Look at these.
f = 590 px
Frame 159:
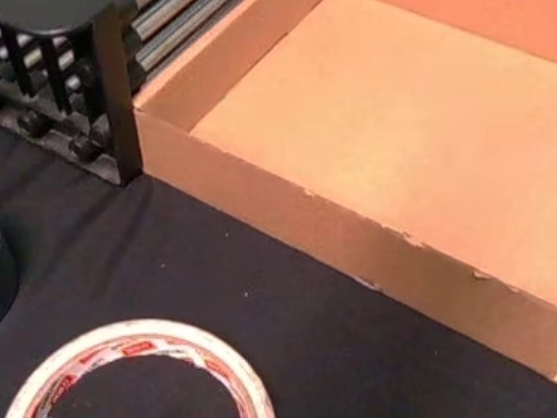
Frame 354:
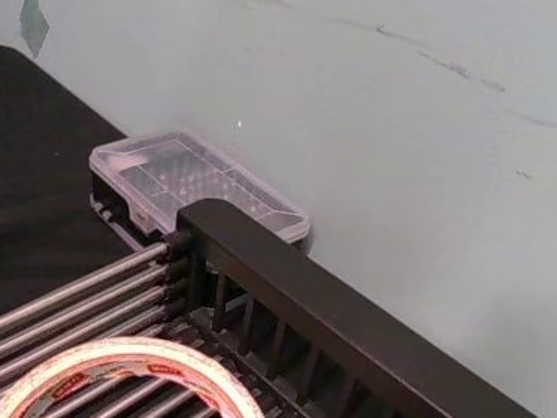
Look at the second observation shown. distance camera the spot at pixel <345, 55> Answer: 36.9 cm
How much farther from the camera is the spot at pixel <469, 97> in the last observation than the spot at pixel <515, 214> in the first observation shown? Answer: 4.4 cm
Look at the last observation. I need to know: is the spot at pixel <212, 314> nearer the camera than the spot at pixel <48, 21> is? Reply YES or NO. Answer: YES
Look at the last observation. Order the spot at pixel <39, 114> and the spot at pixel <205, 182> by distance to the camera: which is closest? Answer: the spot at pixel <205, 182>
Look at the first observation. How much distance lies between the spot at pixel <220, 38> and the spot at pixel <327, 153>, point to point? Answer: 7.4 cm
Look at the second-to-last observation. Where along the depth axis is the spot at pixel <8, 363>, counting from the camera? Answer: 20.9 cm
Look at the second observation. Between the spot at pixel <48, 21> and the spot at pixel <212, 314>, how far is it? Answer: 43.9 cm
